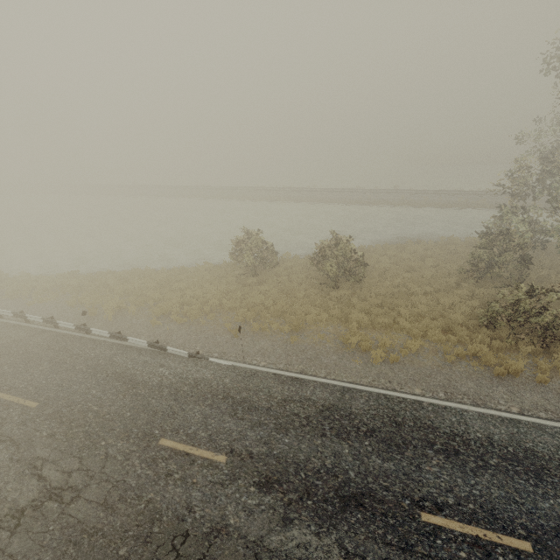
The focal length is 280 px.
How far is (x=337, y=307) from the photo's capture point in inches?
590

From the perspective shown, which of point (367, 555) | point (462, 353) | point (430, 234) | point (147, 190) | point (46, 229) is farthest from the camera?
point (147, 190)

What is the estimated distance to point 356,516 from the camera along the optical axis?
22.3 ft

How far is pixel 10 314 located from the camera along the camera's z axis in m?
14.3

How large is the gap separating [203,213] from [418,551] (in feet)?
112

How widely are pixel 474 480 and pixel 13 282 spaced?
25821mm

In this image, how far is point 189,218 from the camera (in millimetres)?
33250

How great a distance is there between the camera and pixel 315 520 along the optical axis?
6.77m

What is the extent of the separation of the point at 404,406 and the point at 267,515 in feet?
17.8

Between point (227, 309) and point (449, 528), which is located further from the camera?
point (227, 309)

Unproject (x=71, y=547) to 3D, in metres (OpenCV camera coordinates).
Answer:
(-4.90, 6.28, 6.58)

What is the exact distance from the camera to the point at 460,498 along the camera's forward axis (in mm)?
7031

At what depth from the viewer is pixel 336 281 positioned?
15406 mm

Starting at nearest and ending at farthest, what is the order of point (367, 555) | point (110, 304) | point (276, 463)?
point (367, 555) < point (276, 463) < point (110, 304)

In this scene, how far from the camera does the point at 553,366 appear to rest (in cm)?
1050

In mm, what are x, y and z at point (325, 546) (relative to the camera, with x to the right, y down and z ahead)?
(1022, 6044, 6352)

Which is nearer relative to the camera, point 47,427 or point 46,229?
point 47,427

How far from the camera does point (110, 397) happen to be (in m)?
10.2

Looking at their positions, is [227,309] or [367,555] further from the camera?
[227,309]
